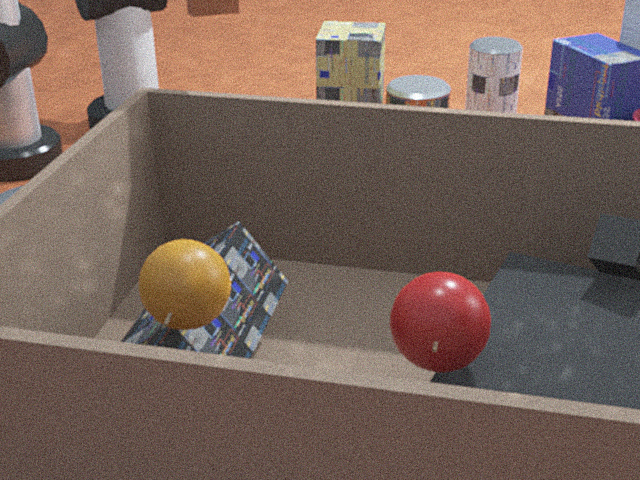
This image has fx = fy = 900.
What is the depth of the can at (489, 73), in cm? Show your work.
True size ≈ 6.4 cm
Endpoints: (467, 72), (519, 76)
Size in the image = √((519 − 467)² + (76 − 72)²) = 52 px
Distance = focal length × true size ÷ size in the image = 900 × 6.4 ÷ 52 = 110.8 cm
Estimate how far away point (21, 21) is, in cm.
103.0
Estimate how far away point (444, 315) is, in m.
0.588
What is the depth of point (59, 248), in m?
0.702
